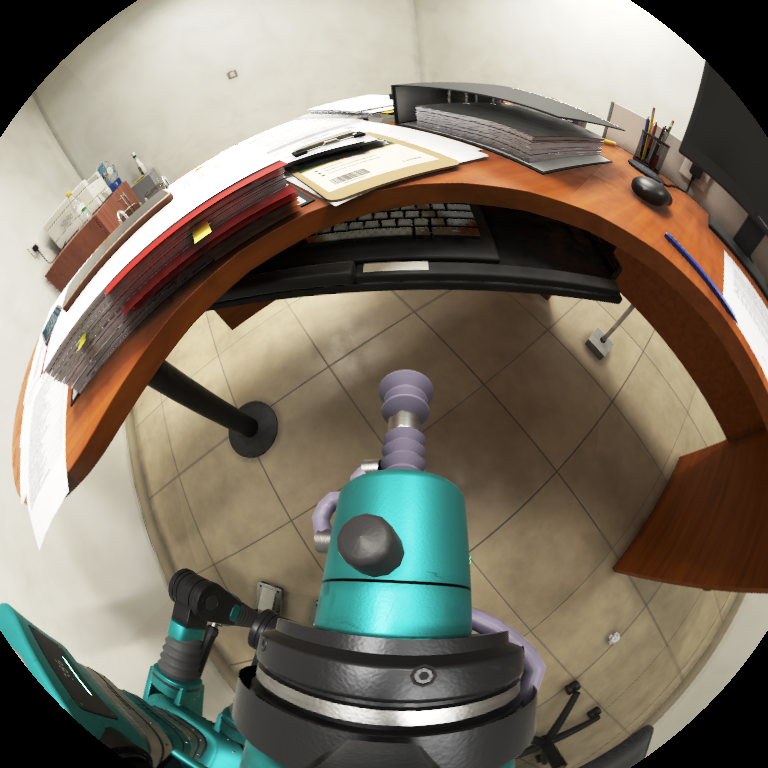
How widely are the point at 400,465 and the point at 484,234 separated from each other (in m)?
0.294

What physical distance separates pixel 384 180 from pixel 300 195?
0.277 ft

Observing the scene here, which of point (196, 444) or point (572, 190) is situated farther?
point (196, 444)

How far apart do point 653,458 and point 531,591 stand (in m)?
0.722

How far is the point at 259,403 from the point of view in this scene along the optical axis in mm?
965

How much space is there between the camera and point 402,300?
1100 mm

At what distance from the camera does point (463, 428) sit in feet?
2.828

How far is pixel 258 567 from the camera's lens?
726 mm

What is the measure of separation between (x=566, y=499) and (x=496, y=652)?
963 mm

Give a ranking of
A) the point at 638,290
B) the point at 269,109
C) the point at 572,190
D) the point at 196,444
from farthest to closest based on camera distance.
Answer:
the point at 269,109 → the point at 196,444 → the point at 638,290 → the point at 572,190

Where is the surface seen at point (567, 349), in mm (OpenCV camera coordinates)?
(740, -139, 934)

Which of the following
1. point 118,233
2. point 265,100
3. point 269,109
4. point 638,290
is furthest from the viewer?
point 269,109

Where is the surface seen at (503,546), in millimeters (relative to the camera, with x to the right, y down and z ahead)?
(369, 502, 692)

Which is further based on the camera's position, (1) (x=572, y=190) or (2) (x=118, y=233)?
(1) (x=572, y=190)

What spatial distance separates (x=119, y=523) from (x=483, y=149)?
1.466 metres

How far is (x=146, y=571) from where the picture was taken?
579 millimetres

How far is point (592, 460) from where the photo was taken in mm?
752

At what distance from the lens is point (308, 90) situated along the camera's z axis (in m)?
1.512

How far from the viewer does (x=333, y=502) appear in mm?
85

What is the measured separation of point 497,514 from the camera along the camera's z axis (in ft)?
2.417

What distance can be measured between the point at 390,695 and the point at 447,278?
0.286 meters

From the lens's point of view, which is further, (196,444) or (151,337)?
(196,444)

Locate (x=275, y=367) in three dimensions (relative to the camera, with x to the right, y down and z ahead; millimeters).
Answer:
(-431, -65, 1033)
